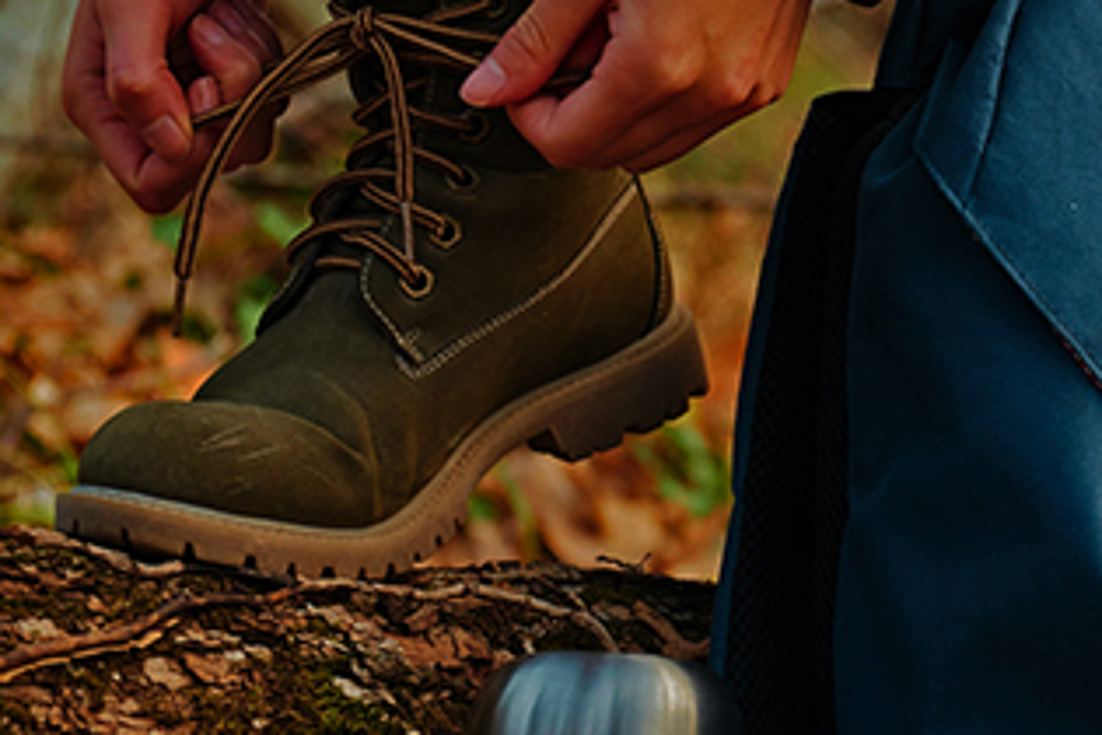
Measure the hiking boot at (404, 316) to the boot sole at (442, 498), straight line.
6.8 cm
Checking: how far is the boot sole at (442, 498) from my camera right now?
94.4 cm
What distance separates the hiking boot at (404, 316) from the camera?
93.9 cm
